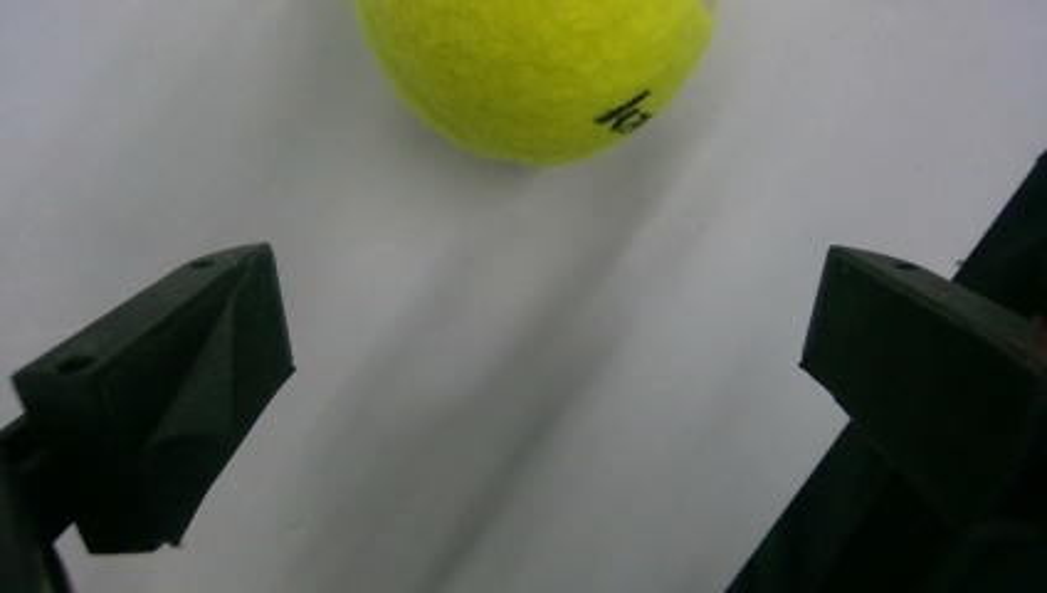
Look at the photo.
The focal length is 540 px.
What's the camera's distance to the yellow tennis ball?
about 8.5 cm
